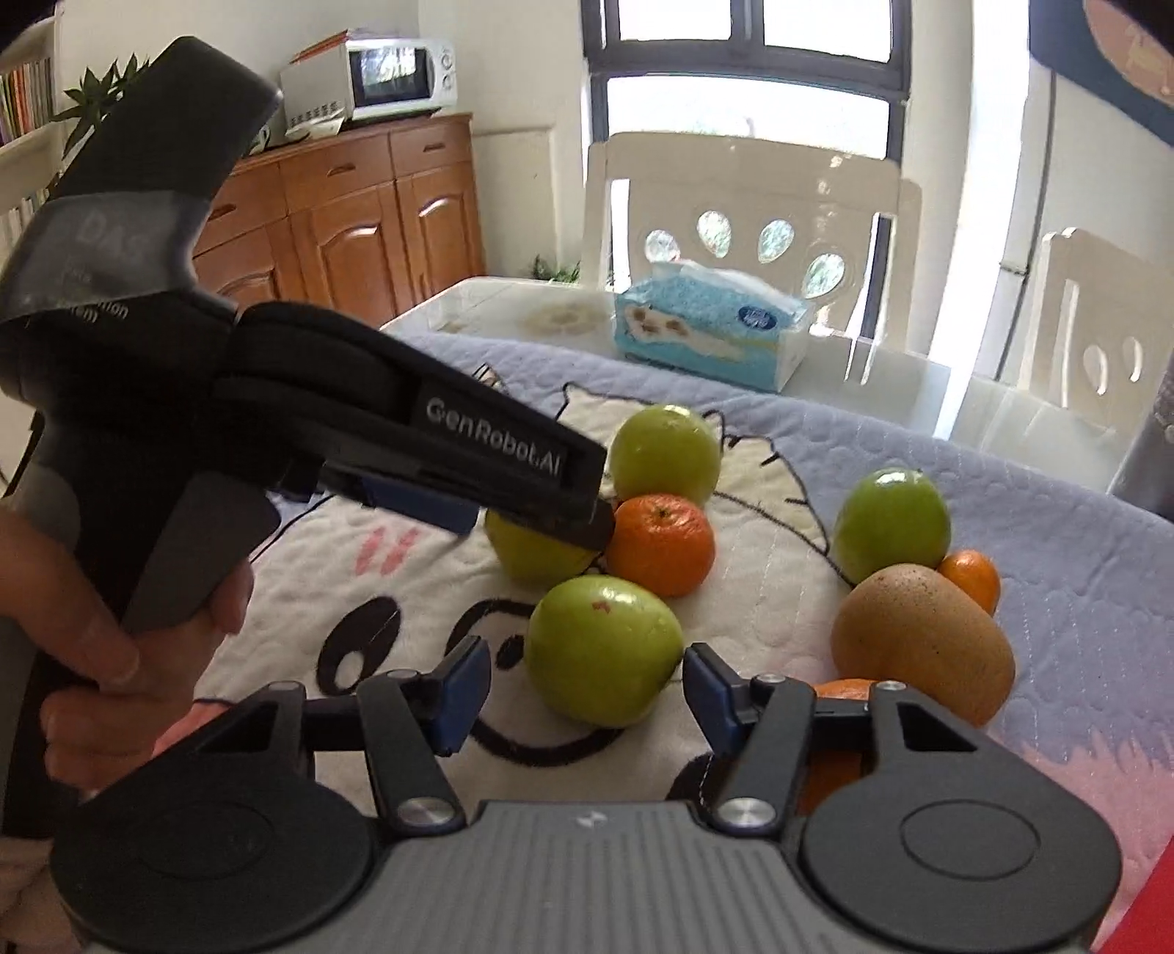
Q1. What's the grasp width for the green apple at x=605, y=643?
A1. 43 millimetres

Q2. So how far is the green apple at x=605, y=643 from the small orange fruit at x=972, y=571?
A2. 142 millimetres

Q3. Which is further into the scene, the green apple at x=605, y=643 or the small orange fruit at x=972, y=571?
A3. the small orange fruit

